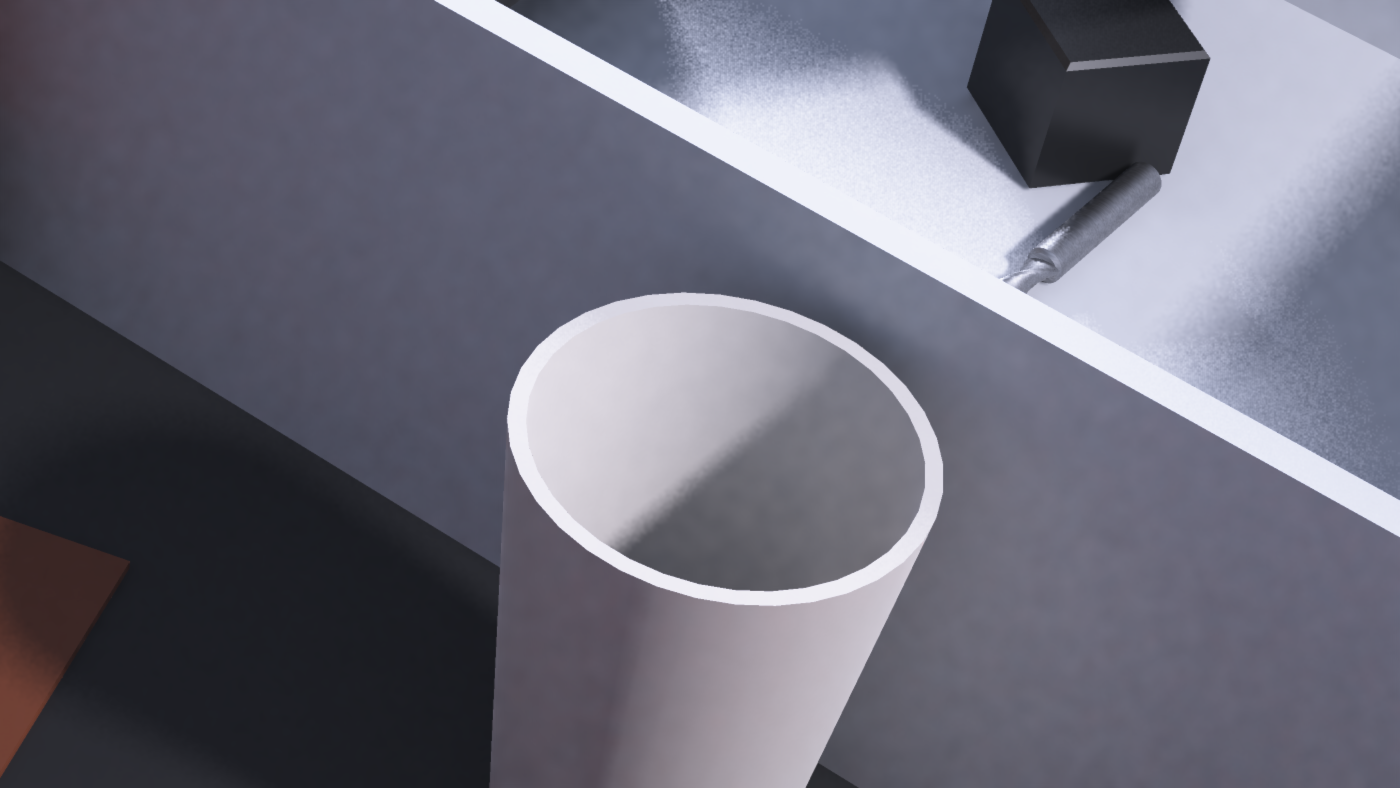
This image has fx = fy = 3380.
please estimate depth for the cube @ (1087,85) 753 millimetres
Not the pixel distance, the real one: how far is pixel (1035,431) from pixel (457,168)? 119 millimetres
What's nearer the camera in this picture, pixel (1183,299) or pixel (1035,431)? Pixel (1035,431)
